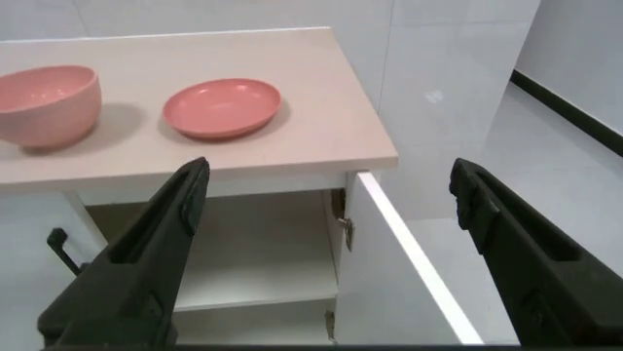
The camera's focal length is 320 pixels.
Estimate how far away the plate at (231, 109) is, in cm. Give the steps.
Physical size ≈ 16.2 cm
Edge pixels: (163, 109), (277, 109)
Size in the image = 277 - 163 = 114 px
Depth = focal length · physical size / size in the image = 320 · 16.2 / 114 = 45.5 cm
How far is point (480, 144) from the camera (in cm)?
116.5
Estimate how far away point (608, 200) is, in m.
1.238
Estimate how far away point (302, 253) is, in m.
0.693
